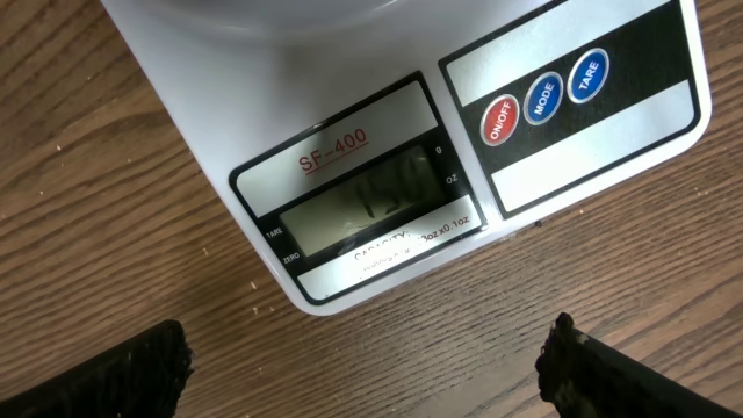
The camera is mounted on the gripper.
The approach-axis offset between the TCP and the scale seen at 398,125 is 44 mm.
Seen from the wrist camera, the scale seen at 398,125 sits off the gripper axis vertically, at 45 mm up.
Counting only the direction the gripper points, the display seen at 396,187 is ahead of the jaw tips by 42 mm.
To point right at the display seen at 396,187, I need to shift 8 mm to the right and 25 mm up.
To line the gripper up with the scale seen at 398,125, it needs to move 9 mm to the right.
